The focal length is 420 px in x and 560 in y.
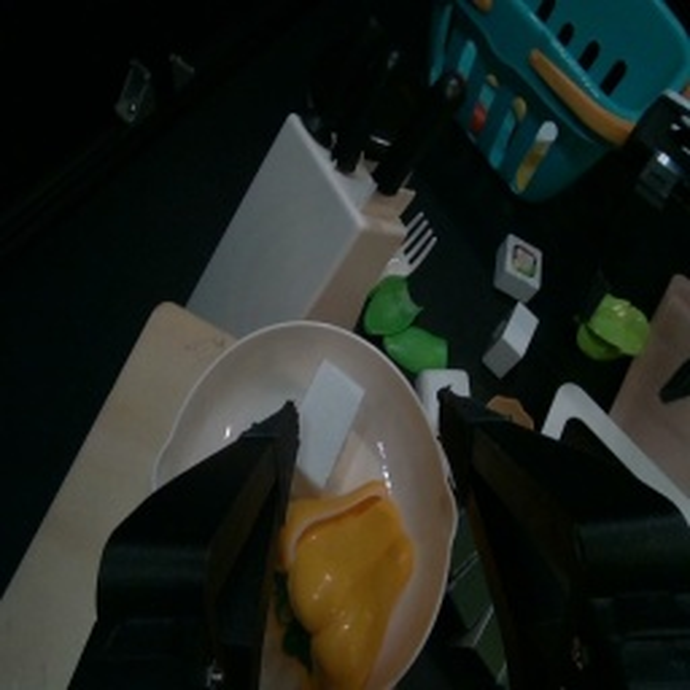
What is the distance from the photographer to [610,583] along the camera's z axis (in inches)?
2.75

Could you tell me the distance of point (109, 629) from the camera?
0.228 feet

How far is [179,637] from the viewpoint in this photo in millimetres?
69

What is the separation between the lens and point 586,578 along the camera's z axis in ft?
0.229

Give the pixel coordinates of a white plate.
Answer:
[241,392]

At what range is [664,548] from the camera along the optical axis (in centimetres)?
7.0

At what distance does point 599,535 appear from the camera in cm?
7.1

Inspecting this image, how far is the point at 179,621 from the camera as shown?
6.9cm

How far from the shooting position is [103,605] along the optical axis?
0.069m
